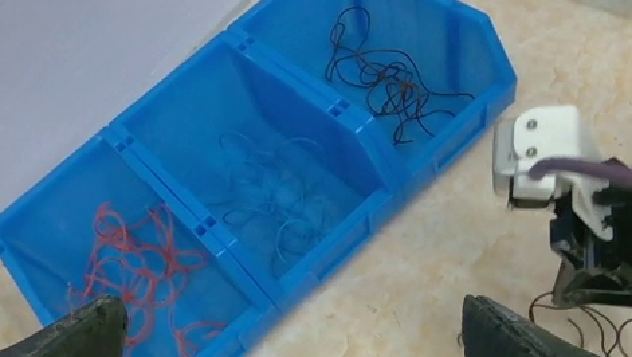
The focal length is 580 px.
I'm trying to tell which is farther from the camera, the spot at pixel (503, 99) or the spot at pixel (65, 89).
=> the spot at pixel (65, 89)
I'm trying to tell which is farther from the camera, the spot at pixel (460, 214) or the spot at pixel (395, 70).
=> the spot at pixel (395, 70)
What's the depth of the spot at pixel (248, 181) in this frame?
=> approx. 62.2 centimeters
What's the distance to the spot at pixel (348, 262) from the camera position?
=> approx. 54.6 centimeters
